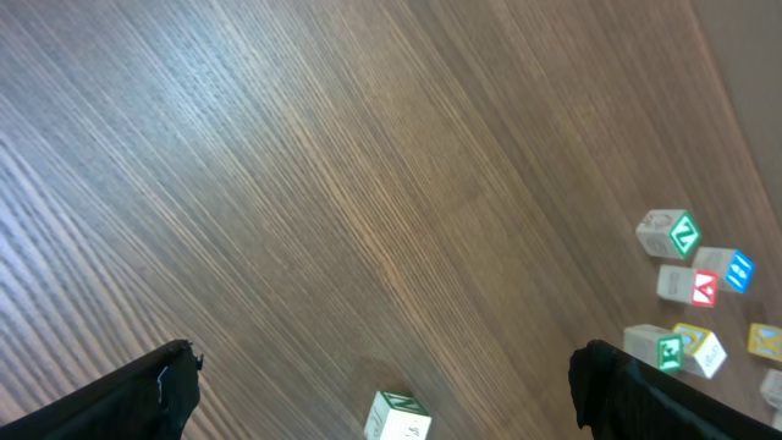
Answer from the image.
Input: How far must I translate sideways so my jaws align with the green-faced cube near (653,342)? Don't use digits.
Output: Two hundred ten millimetres right
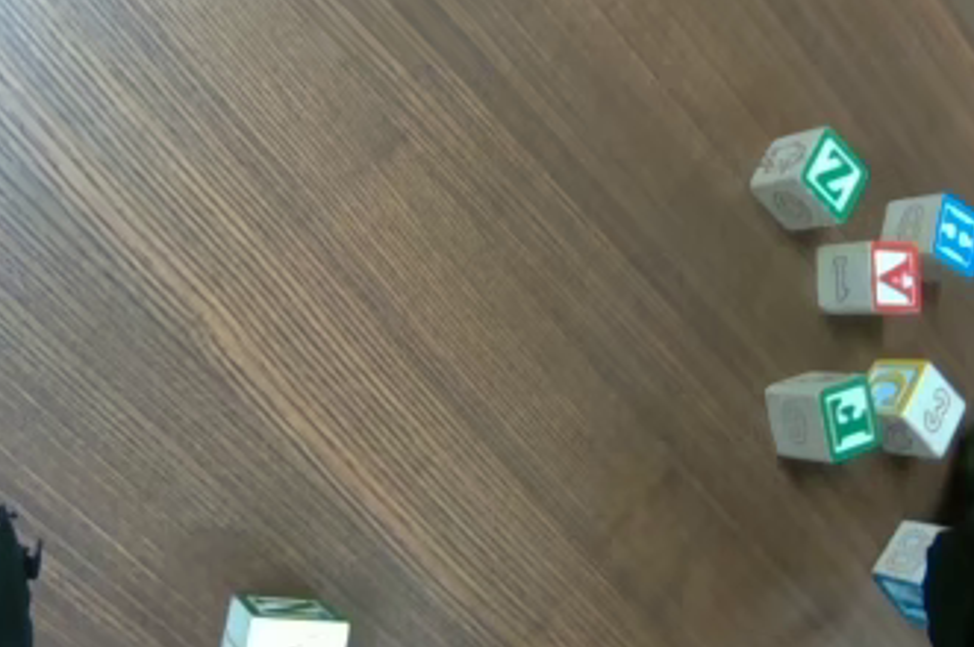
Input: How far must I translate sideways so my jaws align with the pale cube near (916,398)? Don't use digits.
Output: One hundred seventy-four millimetres right
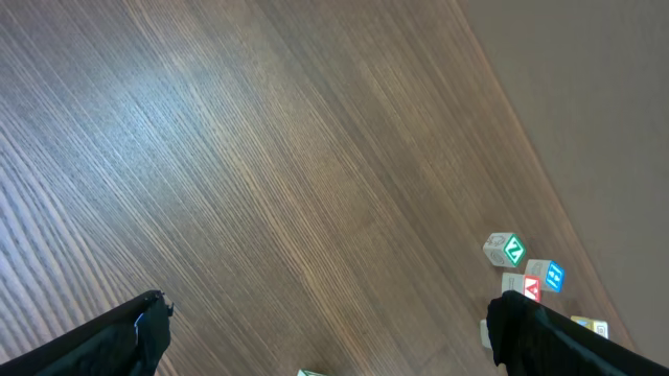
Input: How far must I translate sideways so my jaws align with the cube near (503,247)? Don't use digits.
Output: One hundred ninety-four millimetres right
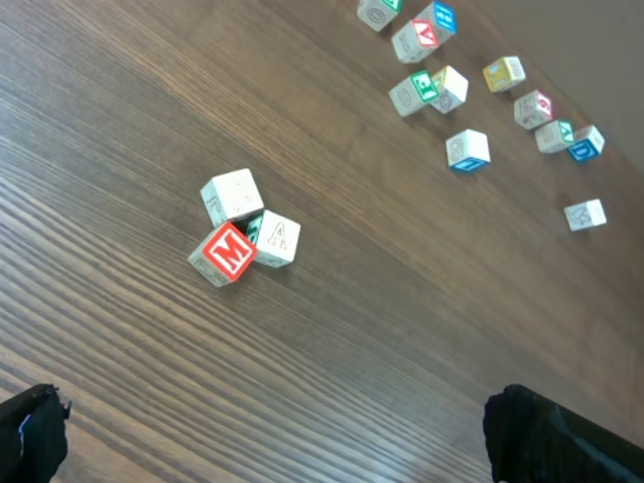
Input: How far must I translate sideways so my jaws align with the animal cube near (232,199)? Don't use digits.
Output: Thirty-four millimetres left
